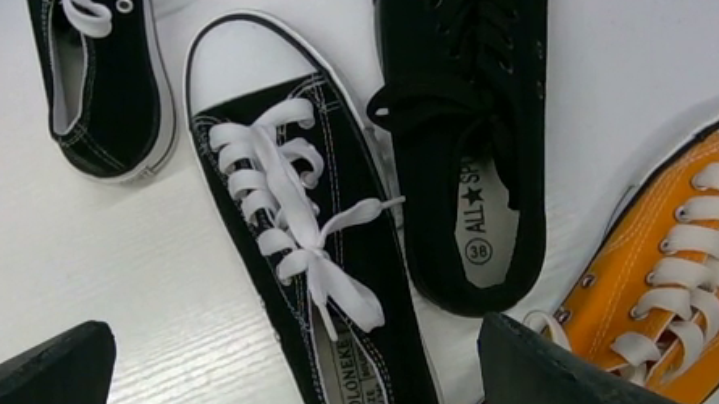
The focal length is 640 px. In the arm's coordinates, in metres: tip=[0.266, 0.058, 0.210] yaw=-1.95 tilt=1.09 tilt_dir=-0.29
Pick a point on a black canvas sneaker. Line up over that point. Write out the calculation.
Black canvas sneaker: at (314, 280)
Where the gripper would land: (359, 358)
Gap right in the picture ≈ -0.014 m
Gap up in the picture ≈ 0.029 m
Picture right, in the arm's axes = (cos(yaw), sin(yaw)) = (cos(-1.95), sin(-1.95)) = (-0.370, -0.929)
Picture up, in the arm's axes = (-sin(yaw), cos(yaw)) = (0.929, -0.370)
Move = gap right × picture right + gap up × picture up = -0.014 × (-0.370, -0.929) + 0.029 × (0.929, -0.370) = (0.032, 0.002) m
Target = tip + move = (0.266, 0.058) + (0.032, 0.002) = (0.298, 0.060) m
Length of the move = √(0.032² + 0.002²) = 0.032 m
Lined up before the move (within 0.02 m)? 0.032 ≥ 0.02, so no
